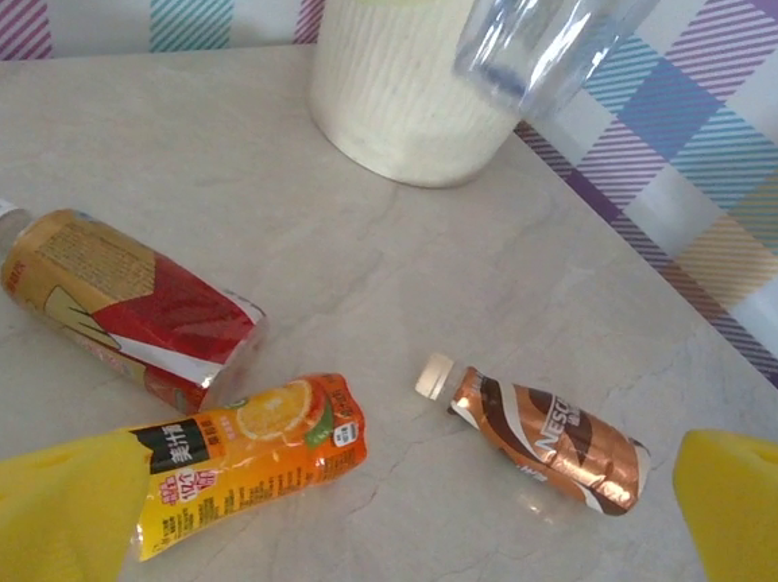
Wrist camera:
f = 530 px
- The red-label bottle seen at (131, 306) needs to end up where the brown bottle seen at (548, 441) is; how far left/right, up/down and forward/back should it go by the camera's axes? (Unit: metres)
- right 0.243 meters / down 0.094 meters / forward 0.062 meters
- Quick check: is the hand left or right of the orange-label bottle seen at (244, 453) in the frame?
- right
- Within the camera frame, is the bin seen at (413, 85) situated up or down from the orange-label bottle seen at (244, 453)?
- up
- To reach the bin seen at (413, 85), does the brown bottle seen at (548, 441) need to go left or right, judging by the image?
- left
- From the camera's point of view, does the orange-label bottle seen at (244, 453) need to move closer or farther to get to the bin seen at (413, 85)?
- farther
